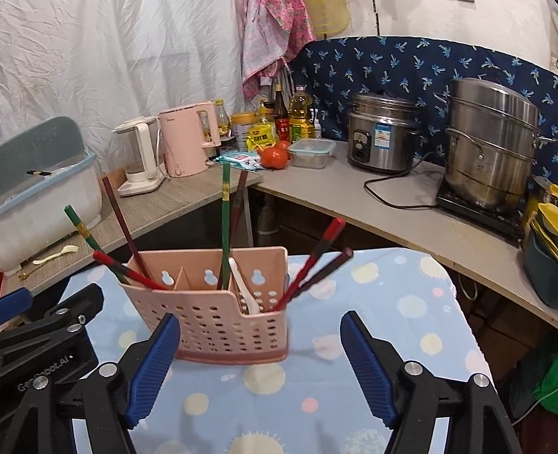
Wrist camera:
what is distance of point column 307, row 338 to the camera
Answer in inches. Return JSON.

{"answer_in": 13.3}

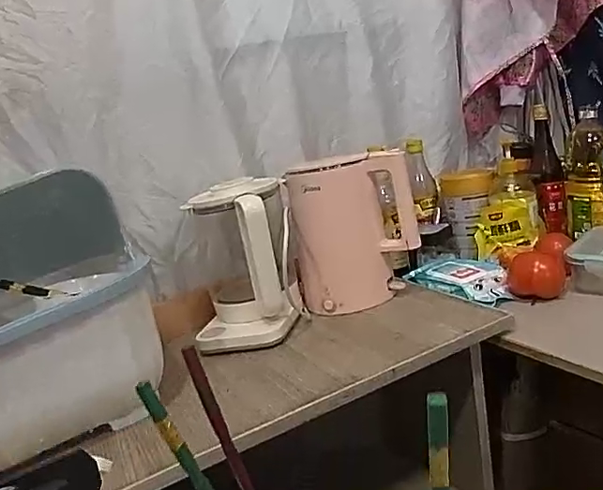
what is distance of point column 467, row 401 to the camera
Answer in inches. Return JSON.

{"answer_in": 32.4}

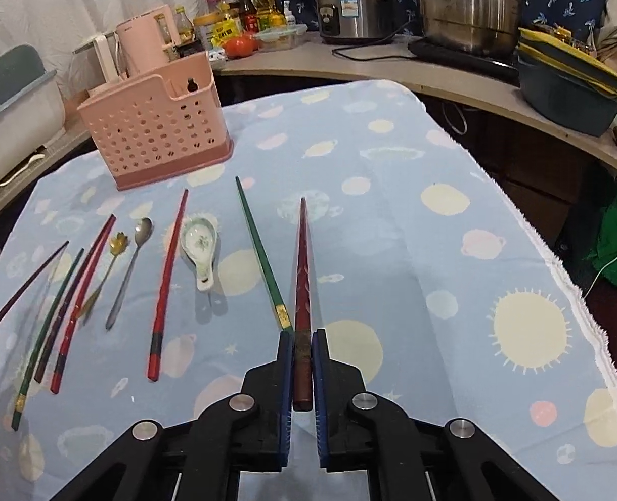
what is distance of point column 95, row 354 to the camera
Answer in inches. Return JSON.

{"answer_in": 8.7}

